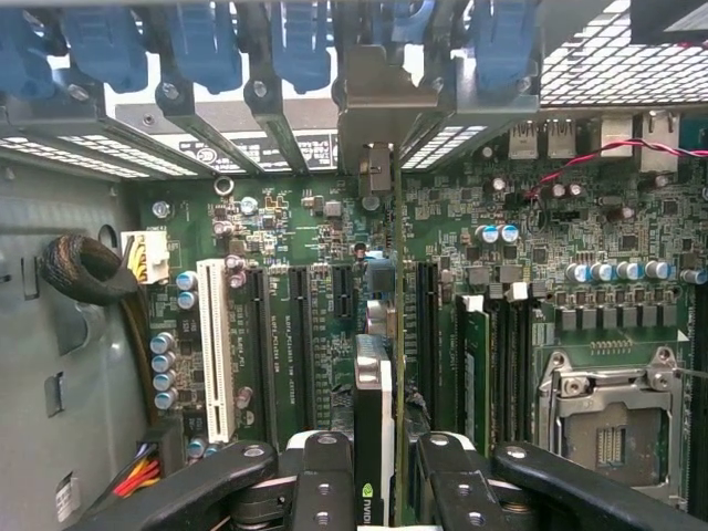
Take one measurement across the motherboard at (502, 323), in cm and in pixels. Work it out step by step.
Actual size ≈ 27.4 cm
Endpoints: (151, 304), (693, 334)
Size in the image = √((693 - 151)² + (334 - 304)²) = 543 px
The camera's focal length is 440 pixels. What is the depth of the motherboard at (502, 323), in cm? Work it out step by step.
Distance from the camera = focal length × actual size / size in the image = 440 × 27.4 / 543 = 22.2 cm
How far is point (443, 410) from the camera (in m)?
0.22
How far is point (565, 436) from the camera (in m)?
0.22
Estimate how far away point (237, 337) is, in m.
0.21
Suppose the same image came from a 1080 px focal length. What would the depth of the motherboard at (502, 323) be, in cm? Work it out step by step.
Distance from the camera = focal length × actual size / size in the image = 1080 × 27.4 / 543 = 54.5 cm
